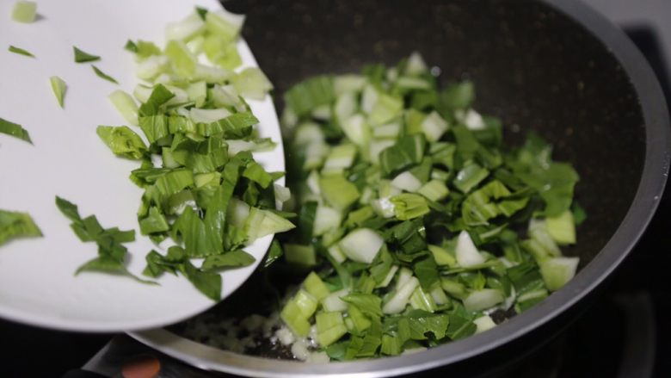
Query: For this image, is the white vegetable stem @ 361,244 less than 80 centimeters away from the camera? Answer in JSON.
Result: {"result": true}
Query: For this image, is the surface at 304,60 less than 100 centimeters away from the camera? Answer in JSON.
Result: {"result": true}
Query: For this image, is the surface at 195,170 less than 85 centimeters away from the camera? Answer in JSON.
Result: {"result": true}
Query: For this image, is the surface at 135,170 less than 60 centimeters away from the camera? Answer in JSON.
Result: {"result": true}
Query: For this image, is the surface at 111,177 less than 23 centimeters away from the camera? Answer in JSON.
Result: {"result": false}
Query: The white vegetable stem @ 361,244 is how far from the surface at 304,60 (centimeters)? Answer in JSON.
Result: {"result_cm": 14.8}
